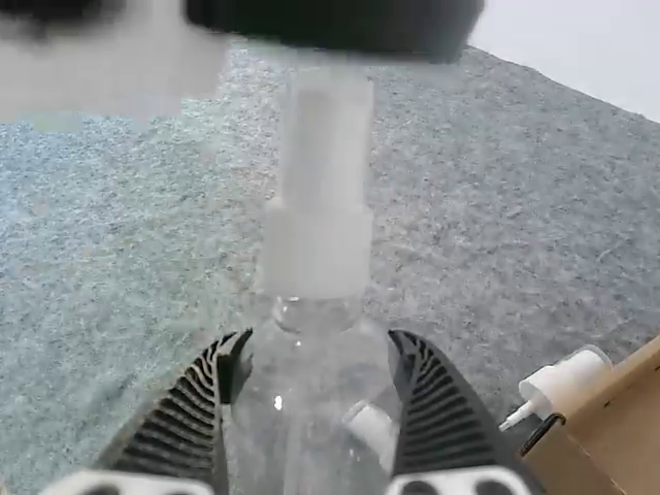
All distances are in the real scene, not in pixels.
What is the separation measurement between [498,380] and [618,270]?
119 mm

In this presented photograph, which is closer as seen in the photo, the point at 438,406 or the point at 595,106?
the point at 438,406

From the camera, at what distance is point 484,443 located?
0.273 feet

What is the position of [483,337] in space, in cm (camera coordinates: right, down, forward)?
(8.1, 5.0, 26.1)

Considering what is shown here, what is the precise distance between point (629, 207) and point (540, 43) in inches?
8.08

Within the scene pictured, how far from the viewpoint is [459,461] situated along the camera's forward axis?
8.0 centimetres

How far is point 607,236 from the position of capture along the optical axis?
0.315m

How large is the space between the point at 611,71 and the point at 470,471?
1.474ft

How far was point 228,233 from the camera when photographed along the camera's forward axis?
0.317 metres

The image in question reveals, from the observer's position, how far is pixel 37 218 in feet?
1.080

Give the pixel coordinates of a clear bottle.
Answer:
[310,414]

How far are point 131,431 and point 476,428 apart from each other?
0.062 metres

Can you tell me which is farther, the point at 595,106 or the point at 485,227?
the point at 595,106

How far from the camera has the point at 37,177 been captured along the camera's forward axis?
36.0 centimetres

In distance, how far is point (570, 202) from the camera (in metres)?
0.338

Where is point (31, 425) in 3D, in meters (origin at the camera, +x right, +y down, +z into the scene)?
(-0.152, 0.087, 0.229)

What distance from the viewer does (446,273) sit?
0.959 ft

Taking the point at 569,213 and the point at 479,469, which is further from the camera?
the point at 569,213
